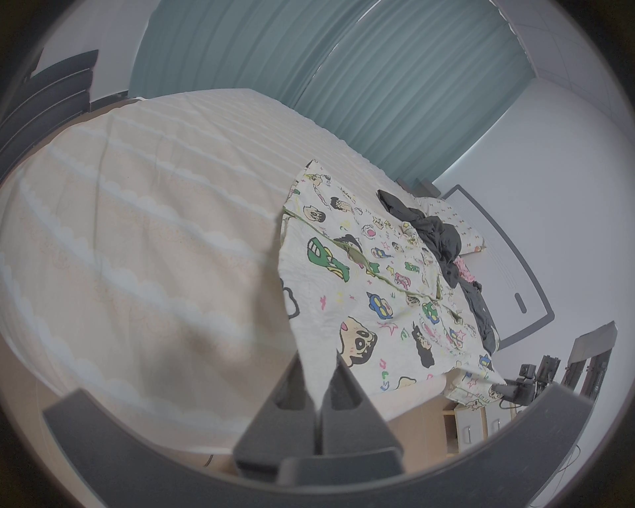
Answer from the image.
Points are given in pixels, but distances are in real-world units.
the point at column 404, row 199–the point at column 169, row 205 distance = 120 cm.
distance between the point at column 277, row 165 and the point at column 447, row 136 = 200 cm.
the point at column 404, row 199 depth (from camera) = 103 cm.
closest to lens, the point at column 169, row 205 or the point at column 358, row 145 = The point at column 169, row 205.
